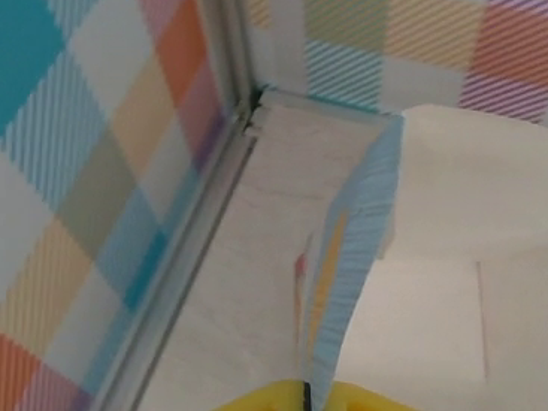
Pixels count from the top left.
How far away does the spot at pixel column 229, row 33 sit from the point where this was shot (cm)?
62.7 centimeters
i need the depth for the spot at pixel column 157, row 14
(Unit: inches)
20.0 inches
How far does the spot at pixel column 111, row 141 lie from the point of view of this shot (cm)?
48.9 centimeters
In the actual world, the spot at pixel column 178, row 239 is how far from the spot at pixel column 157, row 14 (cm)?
24.7 centimeters
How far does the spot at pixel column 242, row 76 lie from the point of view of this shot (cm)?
68.4 centimeters
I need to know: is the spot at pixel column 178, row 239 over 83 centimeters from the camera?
Nope
